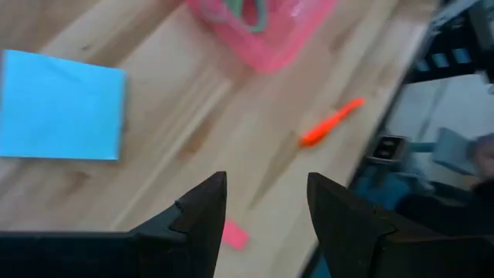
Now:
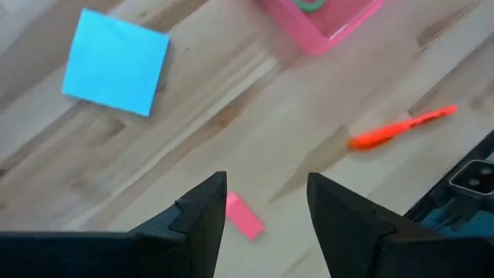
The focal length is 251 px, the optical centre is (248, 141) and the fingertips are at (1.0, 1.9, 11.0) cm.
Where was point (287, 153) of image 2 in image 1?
[254, 163]
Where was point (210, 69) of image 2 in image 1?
[171, 98]
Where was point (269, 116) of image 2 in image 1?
[234, 134]
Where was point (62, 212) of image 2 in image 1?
out of view
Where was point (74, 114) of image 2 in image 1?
[19, 177]
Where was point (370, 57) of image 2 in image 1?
[303, 67]
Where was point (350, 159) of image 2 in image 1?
[301, 156]
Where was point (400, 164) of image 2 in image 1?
[336, 151]
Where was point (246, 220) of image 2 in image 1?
[231, 231]
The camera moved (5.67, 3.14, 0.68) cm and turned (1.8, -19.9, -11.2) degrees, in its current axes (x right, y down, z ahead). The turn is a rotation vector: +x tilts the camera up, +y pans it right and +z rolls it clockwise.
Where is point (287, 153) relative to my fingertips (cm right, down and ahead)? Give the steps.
Match in image 1: (254, 163)
Lens distortion: small
Corrected for the turn = (254, 163) rotated by (-1.8, 19.9, 11.2) degrees = (340, 183)
Disparity in x = 340 - 287 = 53 px
Pixels from centre = 340 - 248 = 92 px
Depth = (focal length × move right - pixels from centre × move ahead) / disparity = (251 × 5.67 - 92 × 0.68) / 53 = (1423.17 - 62.56) / 53 = 1360.61 / 53 = 25.7 cm
Right of the camera = (x - centre x) × depth / focal length = (287 - 248) × 25.7 / 251 = 4.0 cm
Down from the camera = (y - centre y) × depth / focal length = (153 - 141) × 25.7 / 251 = 1.2 cm
From the fingertips = (right, down, depth) - fingertips = (4.0, 1.2, 25.7) - (1.0, 1.9, 11.0) = (3.0, -0.7, 14.7) cm
Would the fingertips close on that exact spot? no
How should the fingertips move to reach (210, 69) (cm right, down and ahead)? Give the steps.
Match in image 1: (171, 98)
Lens distortion: small
Corrected for the turn = (171, 98) rotated by (-1.8, 19.9, 11.2) degrees = (269, 102)
Disparity in x = 269 - 210 = 59 px
Pixels from centre = 269 - 248 = 21 px
Depth = (focal length × move right - pixels from centre × move ahead) / disparity = (251 × 5.67 - 21 × 0.68) / 59 = (1423.17 - 14.28) / 59 = 1408.89 / 59 = 23.9 cm
Right of the camera = (x - centre x) × depth / focal length = (210 - 248) × 23.9 / 251 = -3.6 cm
Down from the camera = (y - centre y) × depth / focal length = (69 - 141) × 23.9 / 251 = -6.9 cm
From the fingertips = (right, down, depth) - fingertips = (-3.6, -6.9, 23.9) - (1.0, 1.9, 11.0) = (-4.6, -8.8, 12.9) cm
Would the fingertips close on that exact spot? no
